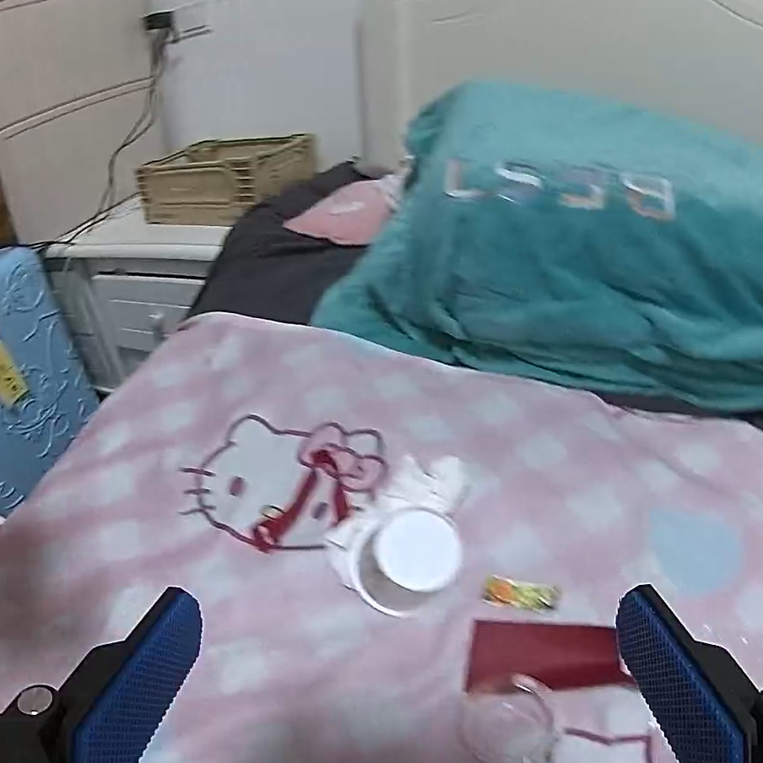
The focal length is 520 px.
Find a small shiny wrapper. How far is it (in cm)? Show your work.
Location: (521, 592)
Opposite edges: (484, 589), (557, 601)
Size in pixels = √((557 - 484)² + (601 - 589)²) = 74 px
Actual size ≈ 5.0 cm
Depth = focal length × actual size / size in pixels = 520 × 5.0 / 74 = 35.1 cm
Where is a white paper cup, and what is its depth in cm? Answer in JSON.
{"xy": [411, 562], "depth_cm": 30.1}
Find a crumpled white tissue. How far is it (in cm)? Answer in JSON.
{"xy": [432, 482], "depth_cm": 37.8}
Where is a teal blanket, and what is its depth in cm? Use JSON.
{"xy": [656, 275], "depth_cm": 41.2}
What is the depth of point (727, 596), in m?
0.322
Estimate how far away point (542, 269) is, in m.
0.434
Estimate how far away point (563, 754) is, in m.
0.258
